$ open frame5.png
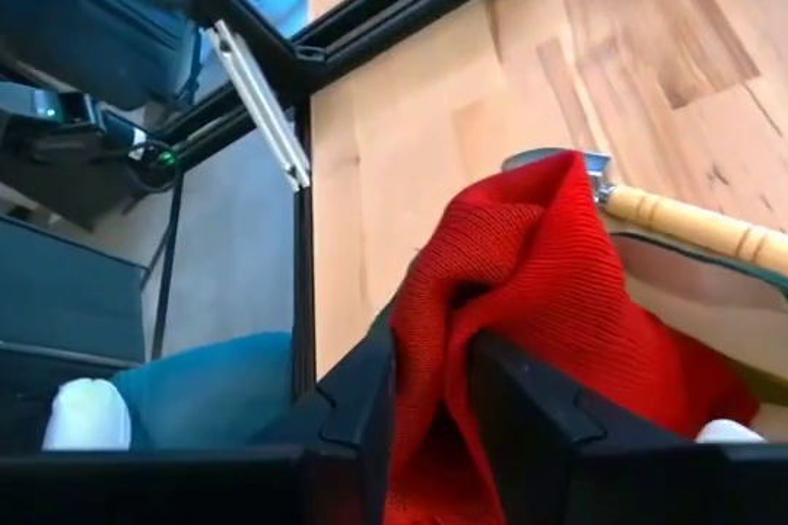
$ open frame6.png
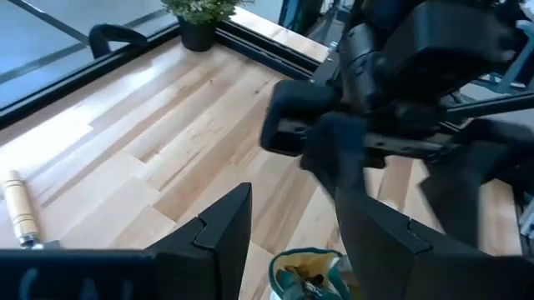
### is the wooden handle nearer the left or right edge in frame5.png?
right

